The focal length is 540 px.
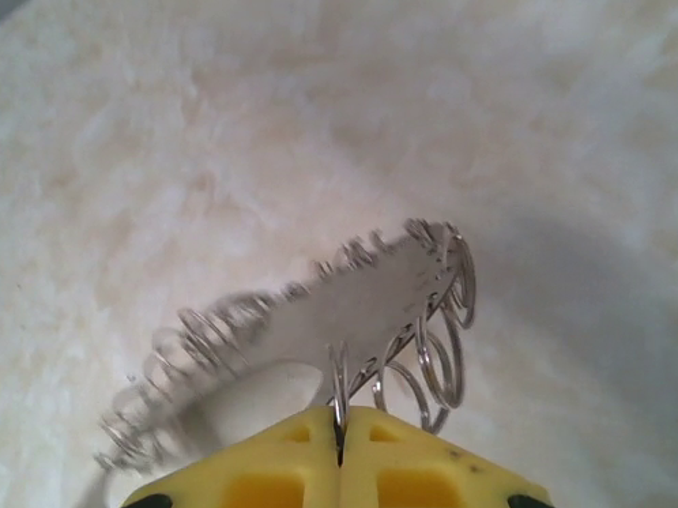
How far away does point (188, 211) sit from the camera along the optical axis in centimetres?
29.3

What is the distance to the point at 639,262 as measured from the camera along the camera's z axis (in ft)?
0.653

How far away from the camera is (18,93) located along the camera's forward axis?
42.5 centimetres

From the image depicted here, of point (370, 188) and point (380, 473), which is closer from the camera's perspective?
point (380, 473)

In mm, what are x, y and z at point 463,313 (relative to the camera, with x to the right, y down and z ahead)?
(49, 24, 213)

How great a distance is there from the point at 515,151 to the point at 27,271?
28.1 cm

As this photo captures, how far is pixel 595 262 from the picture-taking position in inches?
8.07

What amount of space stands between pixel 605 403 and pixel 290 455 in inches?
5.77

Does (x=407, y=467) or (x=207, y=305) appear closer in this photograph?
(x=407, y=467)

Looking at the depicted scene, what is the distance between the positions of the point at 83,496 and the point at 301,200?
0.165m

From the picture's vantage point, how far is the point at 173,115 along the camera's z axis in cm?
34.0

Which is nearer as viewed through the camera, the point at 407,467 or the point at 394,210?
the point at 407,467

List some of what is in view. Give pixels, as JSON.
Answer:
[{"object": "keyring", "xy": [373, 297]}]

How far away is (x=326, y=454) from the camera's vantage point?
0.244ft

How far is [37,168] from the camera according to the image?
36.5 cm

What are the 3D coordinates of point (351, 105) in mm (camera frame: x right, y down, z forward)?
(7, -81, 288)

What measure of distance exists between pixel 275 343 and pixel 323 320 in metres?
0.023

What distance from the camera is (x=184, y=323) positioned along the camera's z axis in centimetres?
25.9
